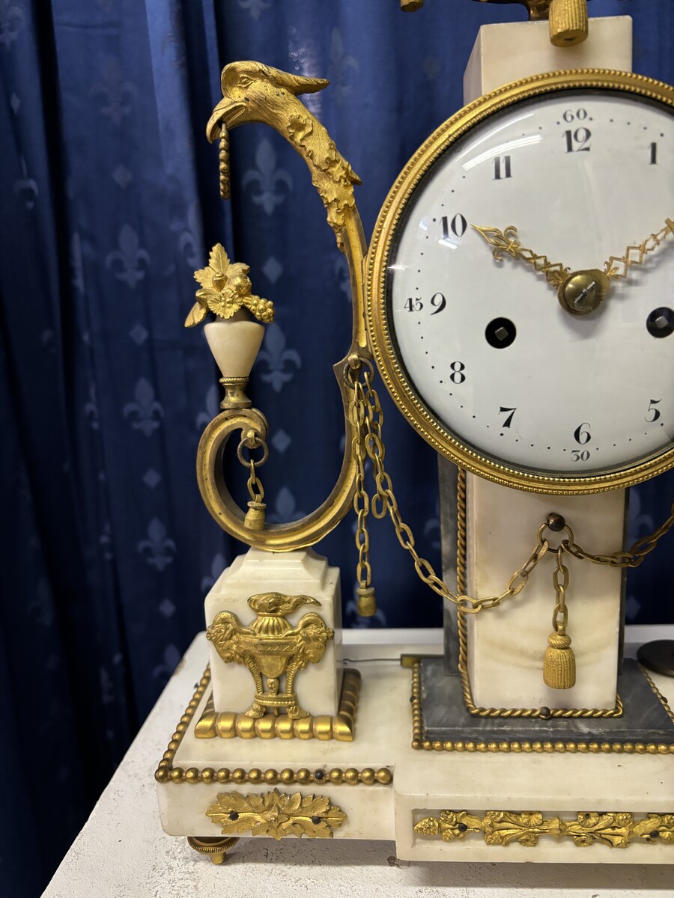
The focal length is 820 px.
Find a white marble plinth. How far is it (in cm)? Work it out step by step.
Position in the image: (523, 512)
Edges: (539, 706), (544, 22)
Size in the image = √((544 - 539)² + (706 - 22)²) = 684 px
Actual size ≈ 23.7 cm
Depth = focal length · actual size / size in the image = 820 · 23.7 / 684 = 28.4 cm
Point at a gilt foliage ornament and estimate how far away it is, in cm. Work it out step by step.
Position in the image: (275, 816)
Edges: (206, 812), (344, 817)
Size in the image = √((344 - 206)² + (817 - 812)²) = 138 px
Actual size ≈ 4.6 cm
Depth = focal length · actual size / size in the image = 820 · 4.6 / 138 = 27.3 cm
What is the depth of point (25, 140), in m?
0.372
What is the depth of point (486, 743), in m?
0.276
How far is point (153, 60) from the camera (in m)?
0.357
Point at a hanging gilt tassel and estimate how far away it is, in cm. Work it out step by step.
Position in the image: (559, 637)
Edges: (559, 688), (561, 546)
Size in the image = √((561 - 559)² + (688 - 546)²) = 142 px
Actual size ≈ 4.8 cm
Depth = focal length · actual size / size in the image = 820 · 4.8 / 142 = 27.7 cm
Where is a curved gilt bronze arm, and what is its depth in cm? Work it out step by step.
Position in the image: (344, 220)
Edges: (283, 551), (290, 76)
Size in the image = √((290 - 283)² + (551 - 76)²) = 475 px
Actual size ≈ 16.2 cm
Depth = focal length · actual size / size in the image = 820 · 16.2 / 475 = 28.0 cm
